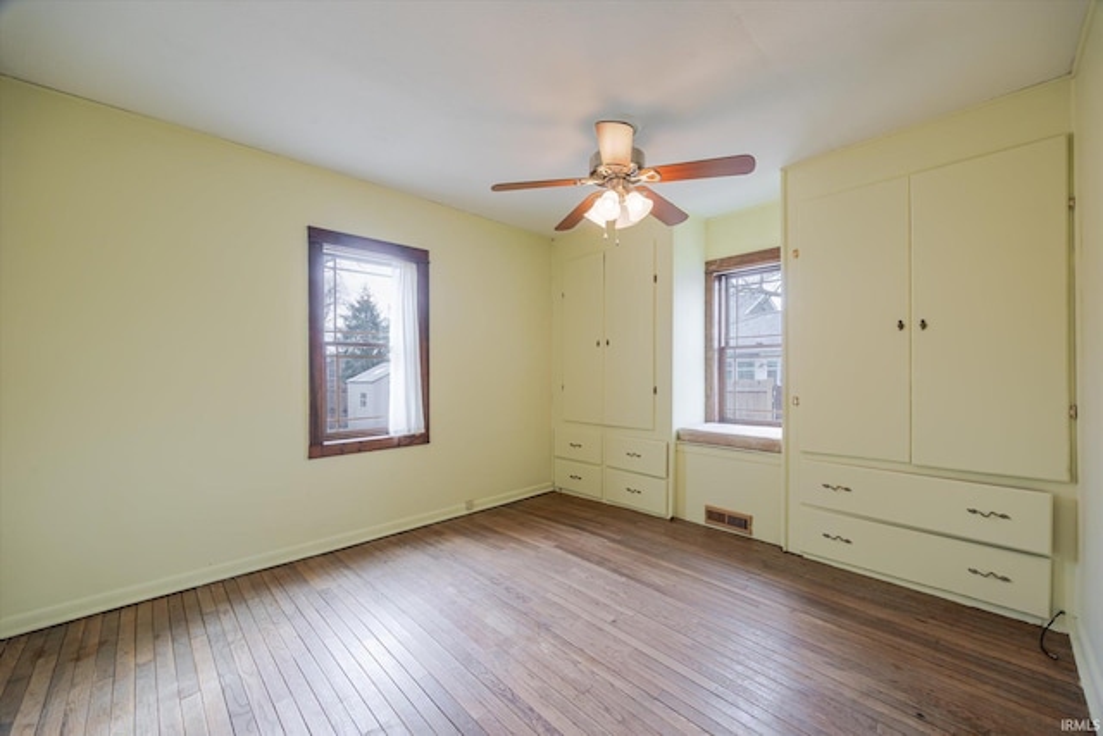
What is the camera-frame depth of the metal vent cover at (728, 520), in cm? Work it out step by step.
Edge pixels: (704, 513), (752, 526)
Real span across the line of sight ≈ 37.1 cm
Apparent span = sqrt((752 - 704)^2 + (526 - 513)^2) = 50 px
Focal length ≈ 430 px
Distance from the camera = focal length * real span / apparent span = 430 * 37.1 / 50 = 319.1 cm
